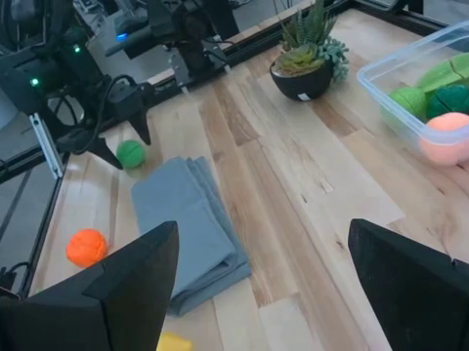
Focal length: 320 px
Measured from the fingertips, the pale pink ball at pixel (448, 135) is 0.27 meters away.
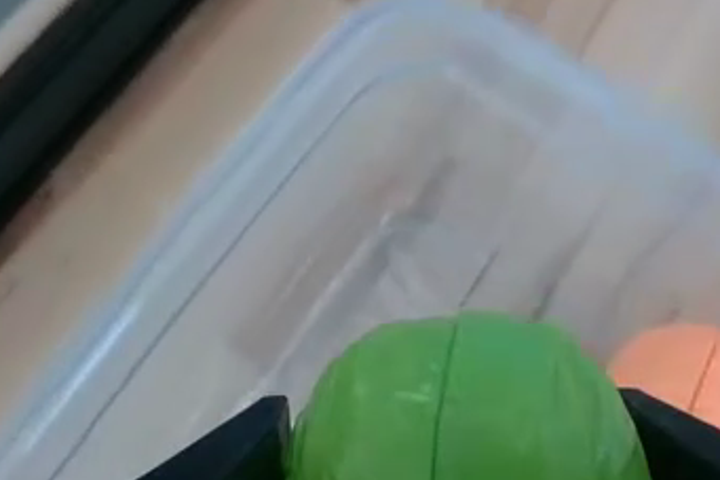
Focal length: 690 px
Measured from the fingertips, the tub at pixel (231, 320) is 0.11 meters away.
